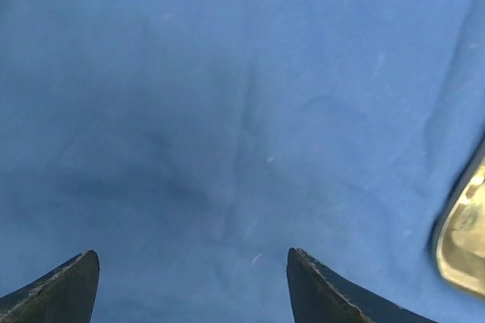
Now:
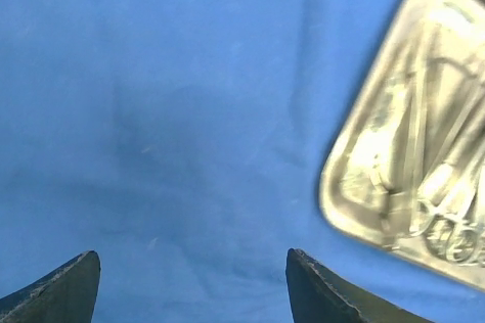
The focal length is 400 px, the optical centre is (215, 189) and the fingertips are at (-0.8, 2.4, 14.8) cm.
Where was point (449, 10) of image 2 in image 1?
out of view
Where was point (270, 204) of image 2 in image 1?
[383, 237]
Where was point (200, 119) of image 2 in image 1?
[329, 133]
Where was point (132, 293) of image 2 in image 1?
[225, 309]
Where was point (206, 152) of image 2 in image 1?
[328, 170]
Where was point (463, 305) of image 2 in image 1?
out of view
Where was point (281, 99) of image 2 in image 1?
[418, 121]
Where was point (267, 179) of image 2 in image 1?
[386, 206]
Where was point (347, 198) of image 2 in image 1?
[459, 244]
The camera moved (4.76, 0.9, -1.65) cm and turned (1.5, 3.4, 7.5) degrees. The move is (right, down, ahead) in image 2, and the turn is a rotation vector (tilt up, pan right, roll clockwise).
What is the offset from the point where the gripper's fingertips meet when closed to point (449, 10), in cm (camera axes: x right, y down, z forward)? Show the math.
Match in image 1: out of view, so can't triangulate
Depth by eye ≈ 24.1 cm
Right of the camera ≈ 14.3 cm
Down from the camera ≈ -10.9 cm
Offset = (right, down, depth) − fingertips = (14.3, -10.9, 24.1) − (-0.8, 2.4, 14.8) = (15.1, -13.3, 9.3) cm
Between the fingers? no
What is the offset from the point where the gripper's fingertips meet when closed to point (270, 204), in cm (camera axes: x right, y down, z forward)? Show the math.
Match in image 1: (383, 237)
Lens distortion: small
Without the rotation = (383, 237) rotated by (-1.5, -3.4, -7.5) degrees = (362, 226)
Disparity in x = 362 − 270 = 92 px
Pixels from centre = 362 − 215 = 147 px
Depth = (focal length × move right − pixels from centre × move ahead) ÷ disparity = (400 × 4.76 − 147 × (-1.65)) ÷ 92 = (1904 − (-242.55)) ÷ 92 = 2146.55 ÷ 92 = 23.3 cm
Right of the camera = (x − centre x) × depth ÷ focal length = (270 − 215) × 23.3 ÷ 400 = 3.2 cm
Down from the camera = (y − centre y) × depth ÷ focal length = (204 − 189) × 23.3 ÷ 400 = 0.9 cm
Offset = (right, down, depth) − fingertips = (3.2, 0.9, 23.3) − (-0.8, 2.4, 14.8) = (4.0, -1.5, 8.5) cm
Between the fingers? no
